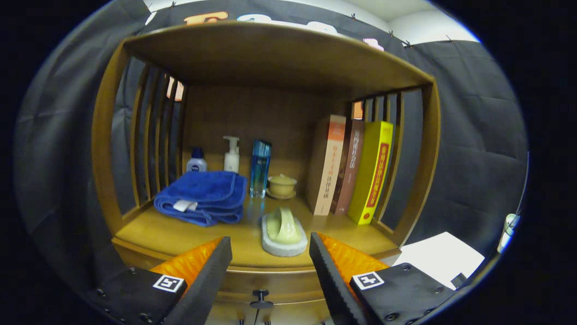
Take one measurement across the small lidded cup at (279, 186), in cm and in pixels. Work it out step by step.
True size ≈ 7.6 cm
Opposite edges: (268, 185), (295, 188)
Size in the image = sqrt((295 - 268)^2 + (188 - 185)^2) = 27 px
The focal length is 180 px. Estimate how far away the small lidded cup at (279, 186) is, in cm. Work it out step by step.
Distance from the camera = focal length * true size / size in the image = 180 * 7.6 / 27 = 50.7 cm
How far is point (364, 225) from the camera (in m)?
0.366
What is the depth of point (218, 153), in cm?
55.2
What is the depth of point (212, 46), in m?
0.234
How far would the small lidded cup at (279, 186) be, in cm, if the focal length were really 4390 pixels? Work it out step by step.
Distance from the camera = focal length * true size / size in the image = 4390 * 7.6 / 27 = 1235.7 cm
